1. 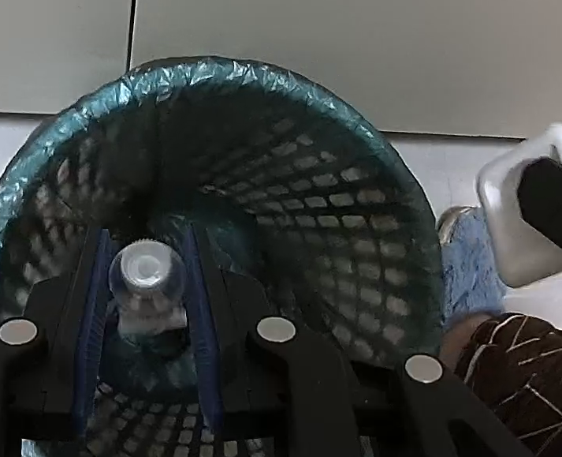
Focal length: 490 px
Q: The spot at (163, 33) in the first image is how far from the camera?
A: 17.6 cm
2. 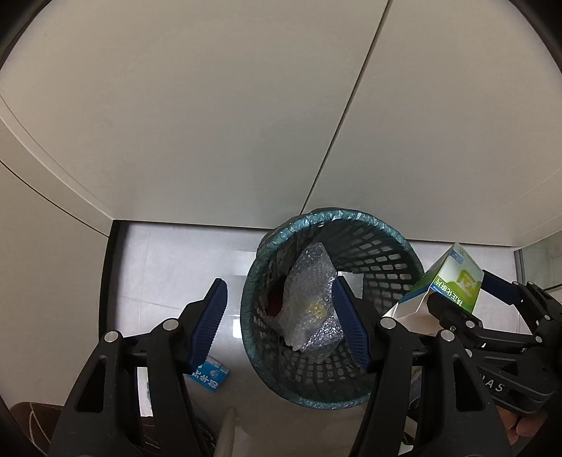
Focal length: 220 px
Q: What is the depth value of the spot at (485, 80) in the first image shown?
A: 23.9 cm
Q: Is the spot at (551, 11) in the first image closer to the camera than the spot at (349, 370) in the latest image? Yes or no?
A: yes
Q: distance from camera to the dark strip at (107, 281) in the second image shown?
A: 45.0 cm
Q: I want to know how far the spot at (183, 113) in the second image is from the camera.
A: 15.4 cm
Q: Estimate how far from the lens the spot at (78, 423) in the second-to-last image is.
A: 6.7 cm
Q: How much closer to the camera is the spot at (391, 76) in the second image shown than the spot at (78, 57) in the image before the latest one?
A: 7.9 cm
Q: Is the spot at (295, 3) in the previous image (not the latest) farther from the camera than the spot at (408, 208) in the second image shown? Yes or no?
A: no
